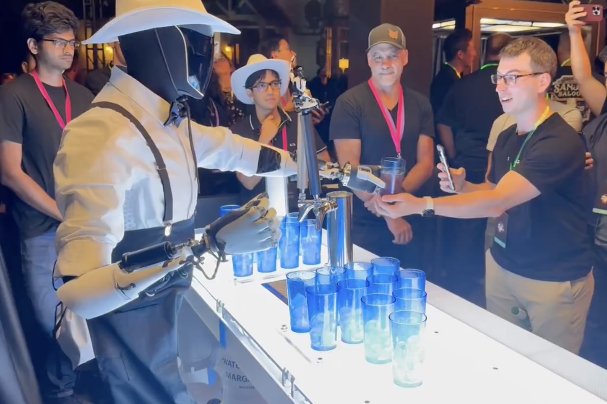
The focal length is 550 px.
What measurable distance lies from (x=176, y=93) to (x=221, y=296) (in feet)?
1.63

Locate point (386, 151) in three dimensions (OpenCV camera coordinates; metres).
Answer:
(0.35, -0.21, 2.31)

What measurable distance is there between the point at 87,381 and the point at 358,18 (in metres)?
2.50

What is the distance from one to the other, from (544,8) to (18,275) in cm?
363

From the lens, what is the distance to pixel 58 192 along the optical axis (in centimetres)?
99

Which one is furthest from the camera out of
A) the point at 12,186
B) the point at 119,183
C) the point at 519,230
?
the point at 12,186

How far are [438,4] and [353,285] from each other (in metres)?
3.48

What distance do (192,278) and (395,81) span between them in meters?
1.41

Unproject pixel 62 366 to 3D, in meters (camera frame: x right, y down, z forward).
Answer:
(-1.04, 0.71, 2.37)

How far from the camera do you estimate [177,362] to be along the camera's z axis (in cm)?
120

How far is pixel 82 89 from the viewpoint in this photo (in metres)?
2.56

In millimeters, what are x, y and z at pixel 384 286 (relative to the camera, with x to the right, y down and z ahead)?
(157, 164, 1064)

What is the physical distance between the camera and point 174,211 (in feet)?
3.73

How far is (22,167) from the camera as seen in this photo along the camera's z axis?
2387 millimetres

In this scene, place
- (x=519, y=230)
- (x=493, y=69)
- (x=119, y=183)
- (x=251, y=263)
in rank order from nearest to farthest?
(x=119, y=183)
(x=251, y=263)
(x=519, y=230)
(x=493, y=69)

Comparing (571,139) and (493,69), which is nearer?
(571,139)

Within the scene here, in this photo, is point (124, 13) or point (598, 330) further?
point (598, 330)

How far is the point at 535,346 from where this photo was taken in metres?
1.06

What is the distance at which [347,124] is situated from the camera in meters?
2.33

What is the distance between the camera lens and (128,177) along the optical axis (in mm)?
1038

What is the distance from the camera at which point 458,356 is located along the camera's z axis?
102cm

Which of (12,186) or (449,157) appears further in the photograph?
(449,157)

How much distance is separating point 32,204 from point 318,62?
100 inches
